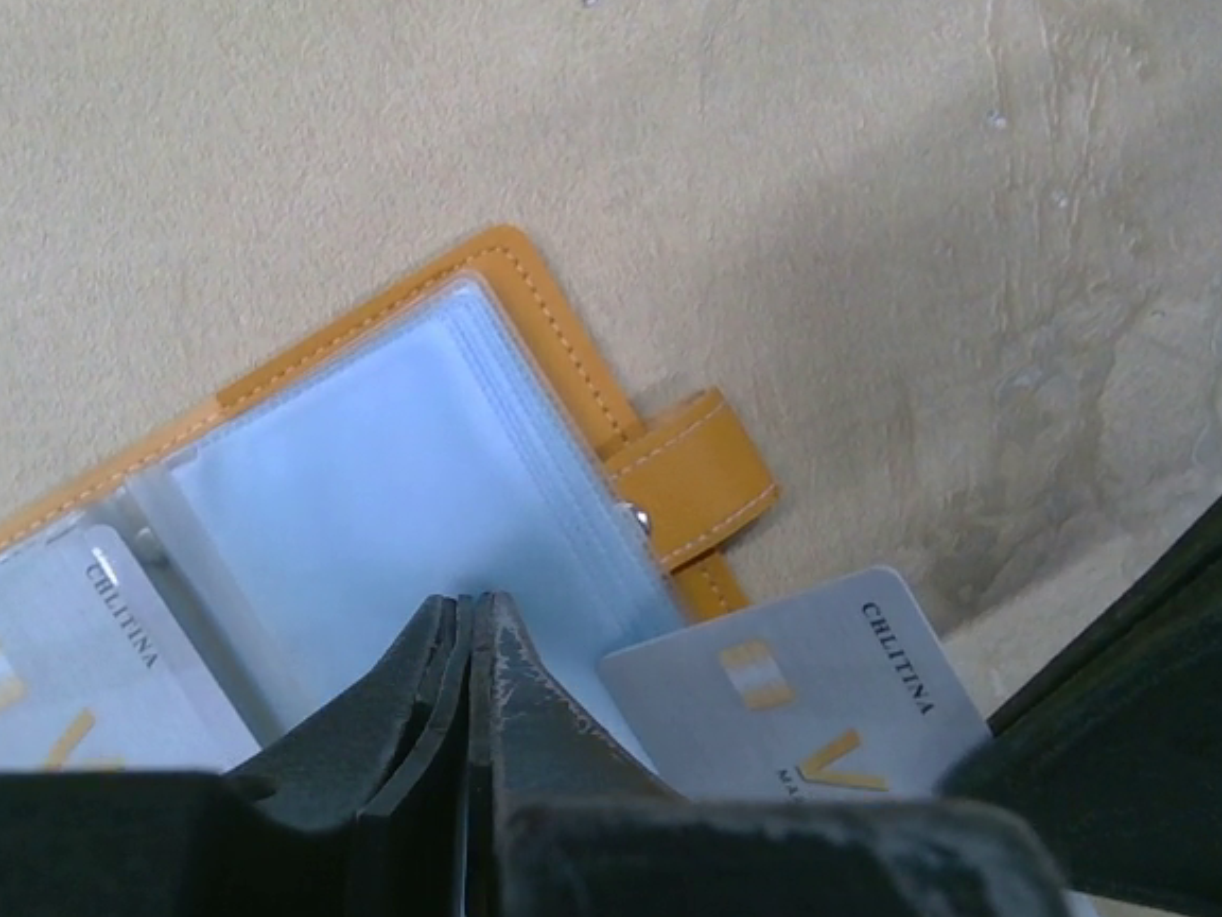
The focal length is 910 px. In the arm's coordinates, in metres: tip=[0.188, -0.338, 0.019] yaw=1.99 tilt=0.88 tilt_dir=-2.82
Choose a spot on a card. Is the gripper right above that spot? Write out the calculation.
Card: pixel (35, 673)
Going straight down, the gripper lands at: (469, 608)
Offset right in the picture ≈ -0.067 m
Offset up in the picture ≈ -0.007 m
Picture right, in the arm's axes = (cos(yaw), sin(yaw)) = (cos(1.99), sin(1.99)) = (-0.407, 0.913)
Picture up, in the arm's axes = (-sin(yaw), cos(yaw)) = (-0.913, -0.407)
Move = offset right · picture right + offset up · picture up = -0.067 · (-0.407, 0.913) + (-0.007) · (-0.913, -0.407) = (0.034, -0.058) m
New position = tip + move = (0.188, -0.338) + (0.034, -0.058) = (0.222, -0.396) m
Length of the move = √(0.034² + (-0.058)²) = 0.067 m
Lined up (within 0.02 m)? 0.067 ≥ 0.02, so no
